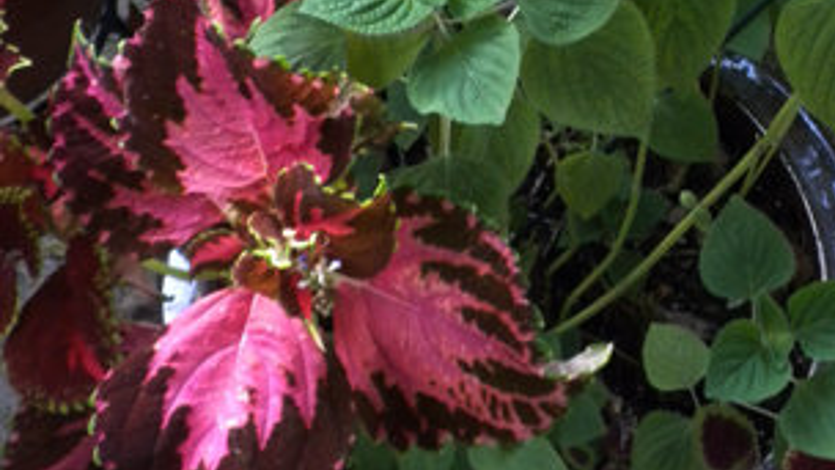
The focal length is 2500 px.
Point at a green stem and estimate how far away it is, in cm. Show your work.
Pixel: (688, 218)
Edges: (556, 333), (797, 108)
Span in pixels = √((797 - 556)² + (333 - 108)²) = 330 px
Actual span ≈ 19.1 cm
Distance = focal length × actual span / span in pixels = 2500 × 19.1 / 330 = 144.7 cm
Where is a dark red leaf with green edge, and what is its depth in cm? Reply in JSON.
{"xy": [223, 424], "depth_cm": 118.4}
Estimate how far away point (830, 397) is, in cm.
139.7
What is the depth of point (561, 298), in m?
1.614
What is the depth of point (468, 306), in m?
1.213
